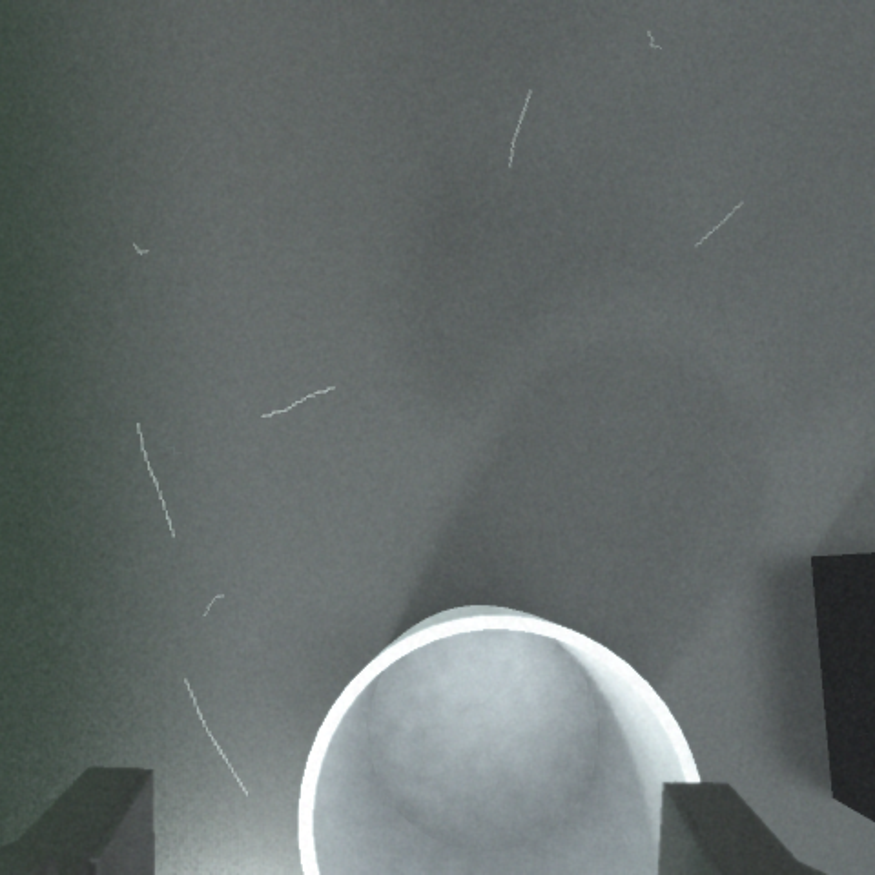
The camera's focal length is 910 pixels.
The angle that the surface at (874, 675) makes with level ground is 90 deg.
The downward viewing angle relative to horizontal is 81 deg.
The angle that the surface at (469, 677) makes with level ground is 0 deg.
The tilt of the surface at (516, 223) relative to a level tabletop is 0 deg.
